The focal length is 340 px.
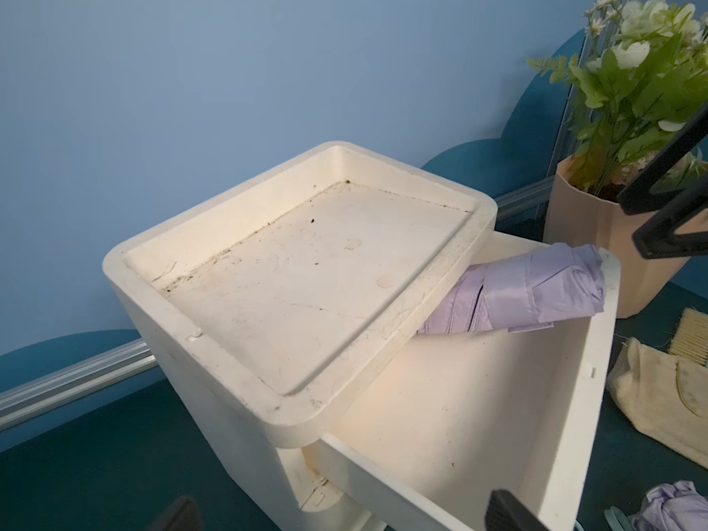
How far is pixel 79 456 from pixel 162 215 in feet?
1.00

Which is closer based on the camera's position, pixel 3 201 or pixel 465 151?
pixel 3 201

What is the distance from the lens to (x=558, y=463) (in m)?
0.17

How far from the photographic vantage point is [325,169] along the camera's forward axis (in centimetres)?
38.3

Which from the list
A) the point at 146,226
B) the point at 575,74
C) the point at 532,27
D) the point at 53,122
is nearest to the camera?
the point at 53,122

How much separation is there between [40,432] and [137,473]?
0.554ft

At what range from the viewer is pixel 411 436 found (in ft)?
0.76

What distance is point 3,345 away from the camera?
394 millimetres

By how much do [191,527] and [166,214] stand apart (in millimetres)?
419

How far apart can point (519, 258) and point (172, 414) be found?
0.46m

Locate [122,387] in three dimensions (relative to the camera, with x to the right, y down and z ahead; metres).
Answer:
(-0.332, 0.163, 0.463)

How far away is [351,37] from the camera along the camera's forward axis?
0.45m

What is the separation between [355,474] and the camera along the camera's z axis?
175mm

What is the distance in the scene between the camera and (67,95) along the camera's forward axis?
0.34m

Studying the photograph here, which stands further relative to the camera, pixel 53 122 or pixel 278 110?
pixel 278 110

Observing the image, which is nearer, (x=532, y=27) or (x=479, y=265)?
(x=479, y=265)

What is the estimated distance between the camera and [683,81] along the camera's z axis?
1.357 ft

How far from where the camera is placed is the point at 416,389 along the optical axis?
25.9cm

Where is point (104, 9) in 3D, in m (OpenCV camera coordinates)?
(-0.229, -0.218, 0.333)

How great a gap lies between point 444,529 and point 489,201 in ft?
0.79

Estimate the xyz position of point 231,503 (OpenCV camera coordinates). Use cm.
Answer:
(-13.6, 24.7, 35.1)

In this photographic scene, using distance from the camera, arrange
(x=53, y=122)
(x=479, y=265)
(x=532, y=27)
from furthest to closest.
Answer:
1. (x=532, y=27)
2. (x=53, y=122)
3. (x=479, y=265)

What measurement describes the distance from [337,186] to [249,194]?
0.10 metres
